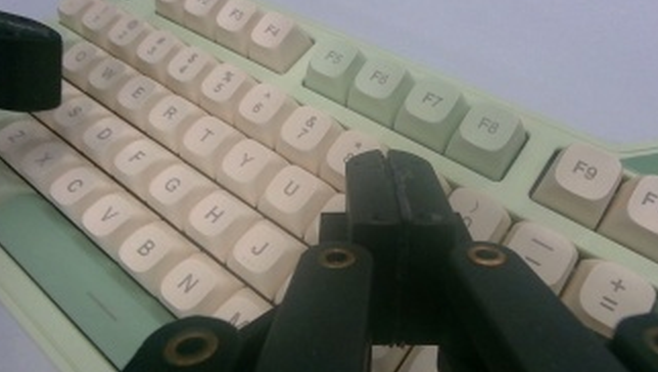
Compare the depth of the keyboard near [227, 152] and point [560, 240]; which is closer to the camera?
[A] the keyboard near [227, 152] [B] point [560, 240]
B
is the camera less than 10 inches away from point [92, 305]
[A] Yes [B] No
A
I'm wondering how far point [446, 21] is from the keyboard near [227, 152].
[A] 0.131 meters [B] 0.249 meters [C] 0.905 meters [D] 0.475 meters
A
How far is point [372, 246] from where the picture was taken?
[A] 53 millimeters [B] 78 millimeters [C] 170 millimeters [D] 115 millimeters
B
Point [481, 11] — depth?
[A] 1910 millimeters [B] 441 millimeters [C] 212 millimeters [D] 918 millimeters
C
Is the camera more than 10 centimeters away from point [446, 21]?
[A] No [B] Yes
B
